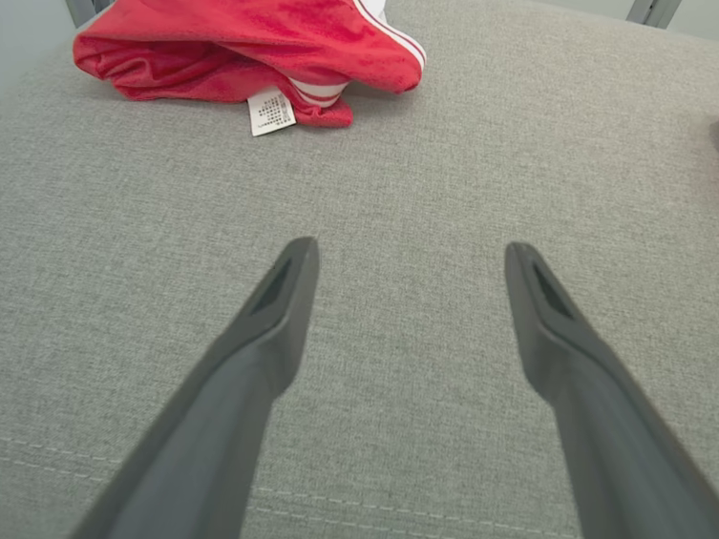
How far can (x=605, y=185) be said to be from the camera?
26.1 cm

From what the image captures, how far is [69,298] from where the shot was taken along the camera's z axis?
21.4 centimetres

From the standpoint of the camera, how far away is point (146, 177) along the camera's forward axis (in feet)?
0.82

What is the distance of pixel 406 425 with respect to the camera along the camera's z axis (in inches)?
7.75

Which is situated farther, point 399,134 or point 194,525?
point 399,134

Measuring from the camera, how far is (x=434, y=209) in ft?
0.80

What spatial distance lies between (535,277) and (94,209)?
224 millimetres

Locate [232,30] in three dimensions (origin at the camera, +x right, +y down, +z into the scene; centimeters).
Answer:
(-6.6, -12.5, 23.7)

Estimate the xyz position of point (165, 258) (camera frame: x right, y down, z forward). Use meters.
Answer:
(-0.090, -0.006, 0.224)

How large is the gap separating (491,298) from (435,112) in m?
0.14

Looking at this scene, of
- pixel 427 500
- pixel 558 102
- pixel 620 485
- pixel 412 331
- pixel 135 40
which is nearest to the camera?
pixel 620 485

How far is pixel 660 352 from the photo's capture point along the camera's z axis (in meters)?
0.21

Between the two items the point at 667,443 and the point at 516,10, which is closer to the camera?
the point at 667,443

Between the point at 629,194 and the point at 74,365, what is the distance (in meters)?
0.29

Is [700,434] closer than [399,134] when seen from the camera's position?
Yes

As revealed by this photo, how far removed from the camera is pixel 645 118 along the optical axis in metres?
0.30

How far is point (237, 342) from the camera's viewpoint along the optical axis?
79 mm

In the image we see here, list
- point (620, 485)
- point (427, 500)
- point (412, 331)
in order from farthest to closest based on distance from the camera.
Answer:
point (412, 331) > point (427, 500) > point (620, 485)

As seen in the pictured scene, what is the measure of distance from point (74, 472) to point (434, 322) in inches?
6.26

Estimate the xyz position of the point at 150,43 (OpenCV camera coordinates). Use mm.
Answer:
(-118, -128, 261)

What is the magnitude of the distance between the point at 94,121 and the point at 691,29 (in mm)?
943

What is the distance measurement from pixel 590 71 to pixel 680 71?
3.66 inches

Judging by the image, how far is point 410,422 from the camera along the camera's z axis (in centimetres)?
19.7
